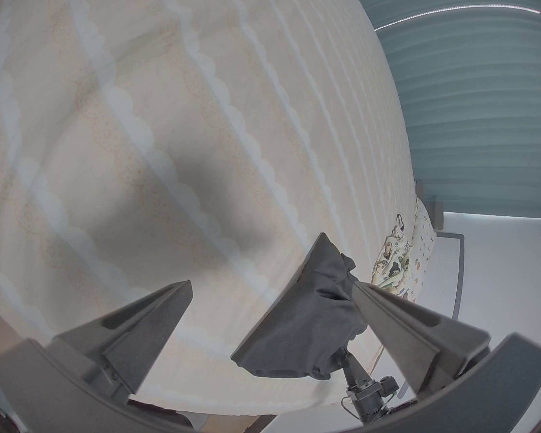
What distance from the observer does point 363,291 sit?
0.270 ft

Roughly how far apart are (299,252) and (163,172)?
0.567ft

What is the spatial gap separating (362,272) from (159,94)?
476 mm

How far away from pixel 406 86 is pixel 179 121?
61.90 inches

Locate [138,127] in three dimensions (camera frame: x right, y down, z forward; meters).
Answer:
(-0.090, -0.059, 0.092)

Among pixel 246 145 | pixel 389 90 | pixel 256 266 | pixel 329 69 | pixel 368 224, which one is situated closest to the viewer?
pixel 246 145

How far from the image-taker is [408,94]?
902mm

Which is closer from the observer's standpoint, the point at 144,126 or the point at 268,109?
the point at 144,126

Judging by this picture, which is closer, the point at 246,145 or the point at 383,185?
the point at 246,145

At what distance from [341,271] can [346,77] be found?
1.207 ft

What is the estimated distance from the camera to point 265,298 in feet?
0.613

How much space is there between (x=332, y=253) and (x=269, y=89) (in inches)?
8.66

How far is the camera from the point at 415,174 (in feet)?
4.412

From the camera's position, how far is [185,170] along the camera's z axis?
120mm

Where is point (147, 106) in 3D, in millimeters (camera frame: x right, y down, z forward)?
(-87, -76, 93)

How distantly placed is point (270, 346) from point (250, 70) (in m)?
0.304

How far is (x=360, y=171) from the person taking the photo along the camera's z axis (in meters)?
0.325

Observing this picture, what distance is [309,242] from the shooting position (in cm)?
22.9

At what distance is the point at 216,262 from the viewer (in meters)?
0.144

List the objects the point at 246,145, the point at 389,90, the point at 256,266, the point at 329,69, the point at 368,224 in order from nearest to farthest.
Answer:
the point at 246,145 → the point at 256,266 → the point at 329,69 → the point at 368,224 → the point at 389,90

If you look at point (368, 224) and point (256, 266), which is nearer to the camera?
point (256, 266)

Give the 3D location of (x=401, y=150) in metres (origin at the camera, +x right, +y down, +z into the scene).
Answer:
(0.632, -0.304, 0.682)

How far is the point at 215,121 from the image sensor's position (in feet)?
0.423
